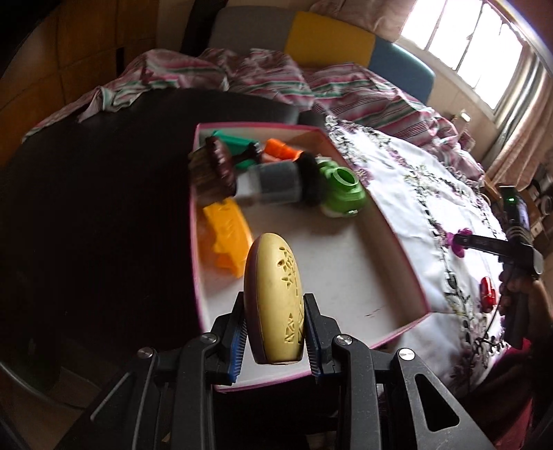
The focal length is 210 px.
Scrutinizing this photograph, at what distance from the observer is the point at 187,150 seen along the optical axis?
0.266 m

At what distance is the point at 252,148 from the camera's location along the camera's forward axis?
191 millimetres

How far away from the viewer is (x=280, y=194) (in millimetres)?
194

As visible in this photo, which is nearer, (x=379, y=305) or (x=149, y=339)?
(x=149, y=339)

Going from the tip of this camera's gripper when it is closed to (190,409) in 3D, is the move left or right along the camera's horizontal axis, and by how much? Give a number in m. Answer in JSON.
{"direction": "left", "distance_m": 0.023}

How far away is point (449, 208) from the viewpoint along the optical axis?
0.364 meters

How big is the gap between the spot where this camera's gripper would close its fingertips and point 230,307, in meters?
0.046

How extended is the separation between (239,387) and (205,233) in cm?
13.2

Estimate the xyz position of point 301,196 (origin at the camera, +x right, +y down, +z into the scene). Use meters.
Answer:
(0.026, -0.044, 0.202)

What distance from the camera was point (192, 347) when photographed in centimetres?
7.0

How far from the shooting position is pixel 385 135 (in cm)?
45.5

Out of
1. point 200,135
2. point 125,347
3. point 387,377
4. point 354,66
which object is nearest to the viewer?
point 387,377

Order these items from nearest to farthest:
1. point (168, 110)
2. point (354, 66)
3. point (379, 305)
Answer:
point (379, 305) → point (168, 110) → point (354, 66)

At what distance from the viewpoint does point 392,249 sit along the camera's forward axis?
20.0 cm

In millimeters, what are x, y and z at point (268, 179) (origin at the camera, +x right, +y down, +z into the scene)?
(-6, -57, 187)

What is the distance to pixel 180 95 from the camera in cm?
38.7

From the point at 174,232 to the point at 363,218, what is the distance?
209 mm

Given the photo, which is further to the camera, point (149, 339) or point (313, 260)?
point (313, 260)

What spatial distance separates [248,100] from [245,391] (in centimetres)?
52.6

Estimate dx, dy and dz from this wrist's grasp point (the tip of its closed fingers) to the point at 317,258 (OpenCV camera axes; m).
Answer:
(0.040, -0.019, 0.067)

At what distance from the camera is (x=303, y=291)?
0.579ft

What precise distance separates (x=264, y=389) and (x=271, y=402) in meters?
0.012

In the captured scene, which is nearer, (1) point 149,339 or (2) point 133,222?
(1) point 149,339

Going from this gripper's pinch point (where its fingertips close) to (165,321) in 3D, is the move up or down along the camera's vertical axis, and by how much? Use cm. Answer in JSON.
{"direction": "down", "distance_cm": 2.9}

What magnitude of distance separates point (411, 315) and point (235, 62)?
35.66 inches

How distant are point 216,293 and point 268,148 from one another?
0.185 meters

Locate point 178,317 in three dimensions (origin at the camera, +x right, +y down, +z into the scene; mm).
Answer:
(-77, 60, 150)
